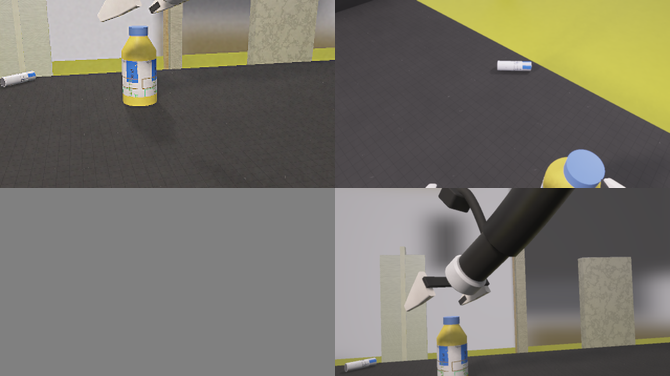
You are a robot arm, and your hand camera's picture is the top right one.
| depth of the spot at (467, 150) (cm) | 33 |
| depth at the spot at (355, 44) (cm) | 51 |
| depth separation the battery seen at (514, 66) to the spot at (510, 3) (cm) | 205 |
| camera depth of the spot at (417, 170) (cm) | 31 |
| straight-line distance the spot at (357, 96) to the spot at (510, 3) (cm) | 234 |
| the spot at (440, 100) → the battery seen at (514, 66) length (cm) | 15 |
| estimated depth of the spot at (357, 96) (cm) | 40 |
